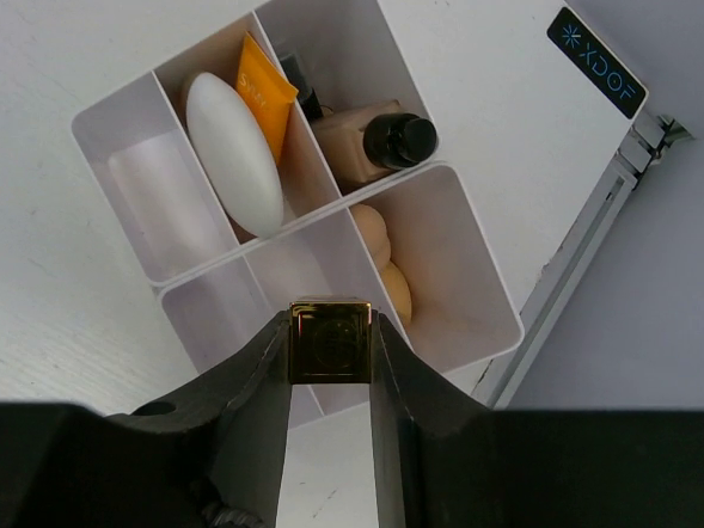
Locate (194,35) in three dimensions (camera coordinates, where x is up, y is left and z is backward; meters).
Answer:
(0.152, 0.105, -0.310)

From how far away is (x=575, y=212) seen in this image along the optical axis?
39.3 cm

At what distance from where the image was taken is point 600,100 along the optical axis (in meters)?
0.402

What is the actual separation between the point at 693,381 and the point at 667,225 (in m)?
0.154

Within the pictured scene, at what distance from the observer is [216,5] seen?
315 mm

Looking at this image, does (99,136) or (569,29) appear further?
(569,29)

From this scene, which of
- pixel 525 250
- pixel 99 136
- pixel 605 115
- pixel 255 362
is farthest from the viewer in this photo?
pixel 605 115

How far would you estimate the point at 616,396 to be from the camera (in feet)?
1.076

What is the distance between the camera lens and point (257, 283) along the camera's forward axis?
315 millimetres

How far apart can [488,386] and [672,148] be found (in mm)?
291

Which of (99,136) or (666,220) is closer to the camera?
(99,136)

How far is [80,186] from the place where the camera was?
0.953 feet

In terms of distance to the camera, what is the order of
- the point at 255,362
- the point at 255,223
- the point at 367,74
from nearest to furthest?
the point at 255,362, the point at 255,223, the point at 367,74

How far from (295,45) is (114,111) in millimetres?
101

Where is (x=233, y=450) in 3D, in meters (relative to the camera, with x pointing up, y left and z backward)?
(-0.027, 0.017, -0.068)

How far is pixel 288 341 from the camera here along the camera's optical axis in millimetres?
124

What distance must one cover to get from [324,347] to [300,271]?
189 millimetres

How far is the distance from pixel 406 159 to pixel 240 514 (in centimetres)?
15.3

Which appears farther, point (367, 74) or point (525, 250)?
point (525, 250)

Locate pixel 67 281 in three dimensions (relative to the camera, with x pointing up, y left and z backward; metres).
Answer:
(-0.011, 0.176, -0.287)

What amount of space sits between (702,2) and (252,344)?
412 millimetres

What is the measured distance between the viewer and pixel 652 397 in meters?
0.307

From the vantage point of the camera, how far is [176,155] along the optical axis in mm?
303
